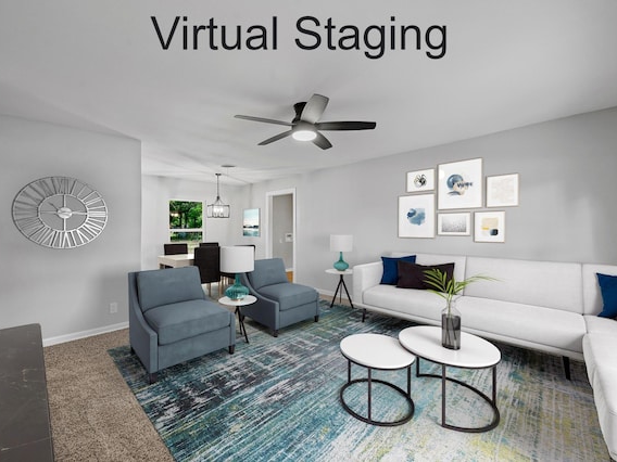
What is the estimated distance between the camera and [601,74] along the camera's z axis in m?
2.27

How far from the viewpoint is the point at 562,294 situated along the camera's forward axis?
293cm

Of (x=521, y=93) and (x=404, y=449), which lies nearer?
(x=404, y=449)

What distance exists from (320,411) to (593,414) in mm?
1857

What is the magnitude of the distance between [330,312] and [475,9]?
143 inches

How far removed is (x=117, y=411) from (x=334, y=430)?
149 centimetres

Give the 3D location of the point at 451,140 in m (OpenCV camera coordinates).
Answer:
(1.86, -1.19, 3.79)

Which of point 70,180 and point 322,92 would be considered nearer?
point 322,92

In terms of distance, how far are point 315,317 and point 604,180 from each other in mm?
3392

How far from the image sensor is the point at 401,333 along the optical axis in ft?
7.62

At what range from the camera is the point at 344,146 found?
400cm

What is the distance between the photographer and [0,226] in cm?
269

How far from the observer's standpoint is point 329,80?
7.25ft

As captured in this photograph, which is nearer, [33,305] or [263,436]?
[263,436]

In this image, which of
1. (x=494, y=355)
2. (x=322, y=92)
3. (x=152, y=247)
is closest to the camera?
(x=494, y=355)

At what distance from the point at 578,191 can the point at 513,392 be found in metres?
2.19

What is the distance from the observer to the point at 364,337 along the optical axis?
7.50ft

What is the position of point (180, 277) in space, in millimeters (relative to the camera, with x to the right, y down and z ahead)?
(-1365, 491, 2947)

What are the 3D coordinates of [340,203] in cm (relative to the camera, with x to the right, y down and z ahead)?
(56, -50, 514)

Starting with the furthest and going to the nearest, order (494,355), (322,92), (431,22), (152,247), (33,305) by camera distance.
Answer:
(152,247)
(33,305)
(322,92)
(494,355)
(431,22)

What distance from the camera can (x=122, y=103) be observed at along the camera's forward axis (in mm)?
2513

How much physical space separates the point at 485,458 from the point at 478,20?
2.47 meters

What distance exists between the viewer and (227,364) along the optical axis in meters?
2.59
